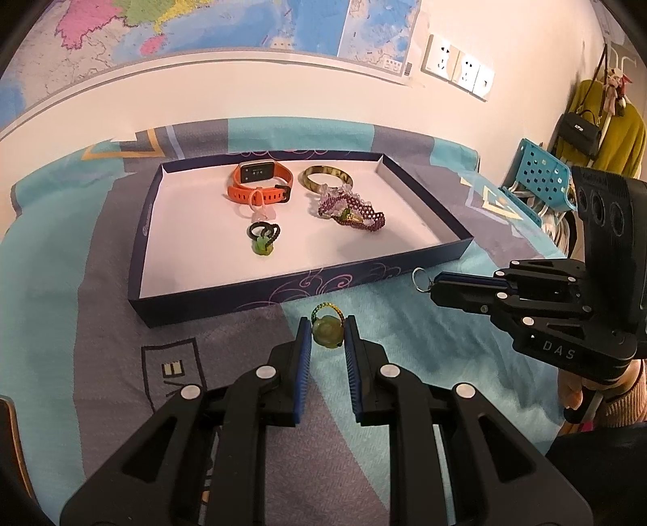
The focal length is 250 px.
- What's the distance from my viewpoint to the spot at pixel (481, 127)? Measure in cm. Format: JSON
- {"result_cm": 51.0}
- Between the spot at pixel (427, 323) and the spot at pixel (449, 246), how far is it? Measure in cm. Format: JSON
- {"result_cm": 7.8}
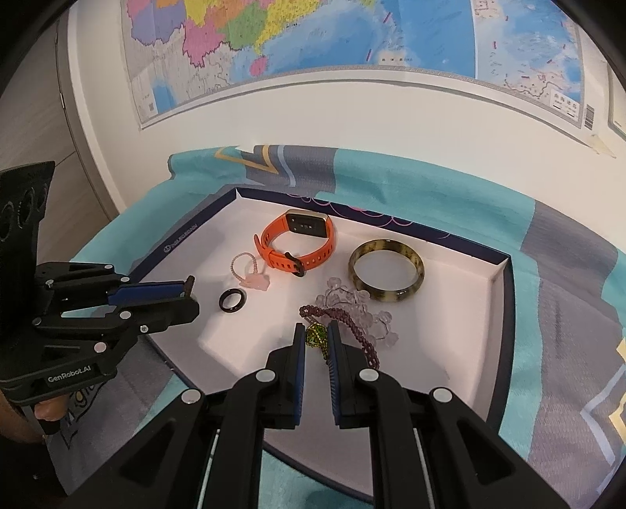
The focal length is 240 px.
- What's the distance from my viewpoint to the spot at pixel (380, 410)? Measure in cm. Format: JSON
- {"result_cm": 6.2}
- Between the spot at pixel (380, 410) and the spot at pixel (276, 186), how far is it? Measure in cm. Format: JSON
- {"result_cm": 35.2}
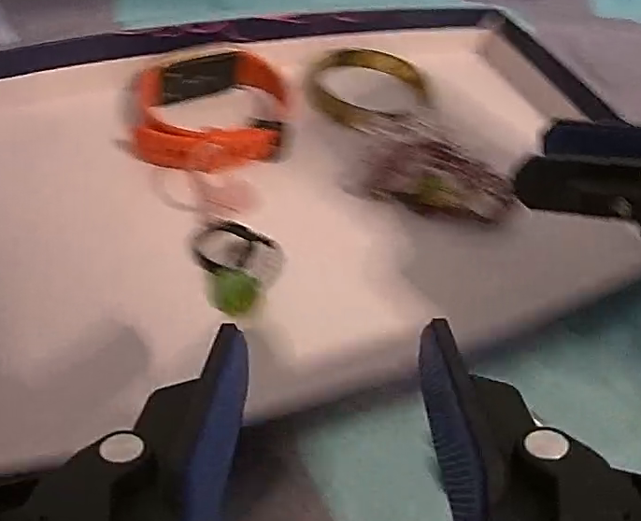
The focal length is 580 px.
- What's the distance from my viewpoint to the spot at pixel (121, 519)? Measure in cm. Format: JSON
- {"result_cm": 7.0}
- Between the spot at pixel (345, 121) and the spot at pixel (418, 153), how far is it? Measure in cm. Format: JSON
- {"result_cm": 4.6}
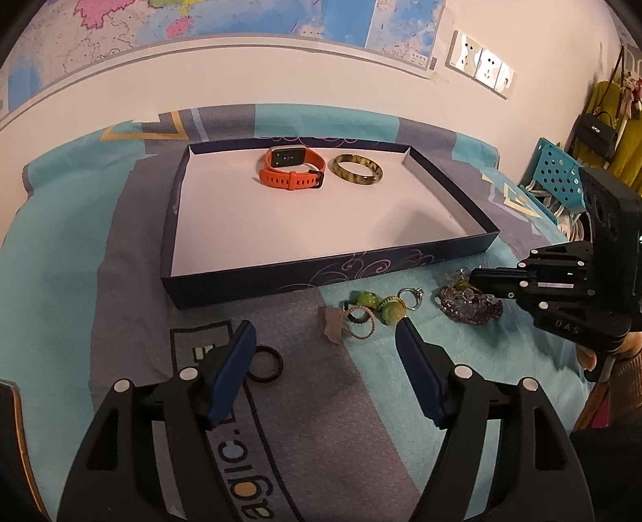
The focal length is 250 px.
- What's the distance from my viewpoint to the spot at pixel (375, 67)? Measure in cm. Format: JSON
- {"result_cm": 31.4}
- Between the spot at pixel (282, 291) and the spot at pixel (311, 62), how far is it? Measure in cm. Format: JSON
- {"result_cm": 33.8}
